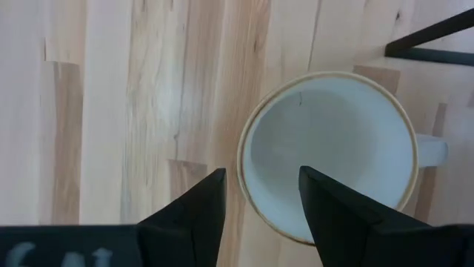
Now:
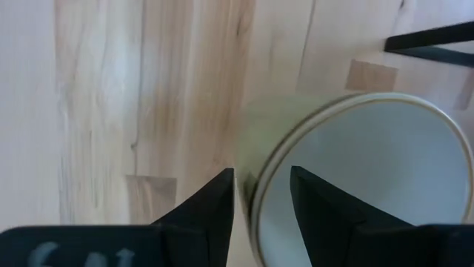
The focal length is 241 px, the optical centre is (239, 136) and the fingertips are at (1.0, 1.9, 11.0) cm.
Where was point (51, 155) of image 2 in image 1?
[119, 144]
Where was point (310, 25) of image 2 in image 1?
[314, 37]
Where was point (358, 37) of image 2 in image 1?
[359, 44]
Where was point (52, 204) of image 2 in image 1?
[116, 183]
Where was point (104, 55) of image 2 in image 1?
[158, 70]
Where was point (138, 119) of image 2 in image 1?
[180, 116]
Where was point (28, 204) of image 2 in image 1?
[101, 182]
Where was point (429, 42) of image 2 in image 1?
[418, 41]
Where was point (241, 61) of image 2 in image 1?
[258, 72]
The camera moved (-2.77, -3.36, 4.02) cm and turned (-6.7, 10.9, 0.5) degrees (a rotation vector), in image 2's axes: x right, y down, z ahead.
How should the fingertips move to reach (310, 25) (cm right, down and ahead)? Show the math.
Match in image 1: (314, 37)
Lens distortion: small
Without the rotation = (314, 37) rotated by (6.7, -10.9, -0.5) degrees = (268, 7)
Disparity in x = 268 − 310 = -42 px
Pixels from centre = 268 − 239 = 29 px
Depth = (focal length × move right − pixels from centre × move ahead) ÷ disparity = (241 × (-2.77) − 29 × 4.02) ÷ (-42) = (-667.57 − 116.58) ÷ (-42) = -784.15 ÷ (-42) = 18.7 cm
Right of the camera = (x − centre x) × depth ÷ focal length = (310 − 239) × 18.7 ÷ 241 = 5.5 cm
Down from the camera = (y − centre y) × depth ÷ focal length = (25 − 136) × 18.7 ÷ 241 = -8.6 cm
From the fingertips = (right, down, depth) − fingertips = (5.5, -8.6, 18.7) − (1.0, 1.9, 11.0) = (4.5, -10.5, 7.7) cm
Between the fingers? no
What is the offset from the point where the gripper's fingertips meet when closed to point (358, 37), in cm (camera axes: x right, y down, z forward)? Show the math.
Match in image 1: (359, 44)
Lens distortion: small
Without the rotation = (359, 44) rotated by (6.7, -10.9, -0.5) degrees = (310, 17)
Disparity in x = 310 − 358 = -48 px
Pixels from centre = 310 − 239 = 71 px
Depth = (focal length × move right − pixels from centre × move ahead) ÷ disparity = (241 × (-2.77) − 71 × 4.02) ÷ (-48) = (-667.57 − 285.42) ÷ (-48) = -952.99 ÷ (-48) = 19.9 cm
Right of the camera ≈ 10.0 cm
Down from the camera ≈ -8.2 cm
From the fingertips = (right, down, depth) − fingertips = (10.0, -8.2, 19.9) − (1.0, 1.9, 11.0) = (9.0, -10.1, 8.9) cm
Between the fingers? no
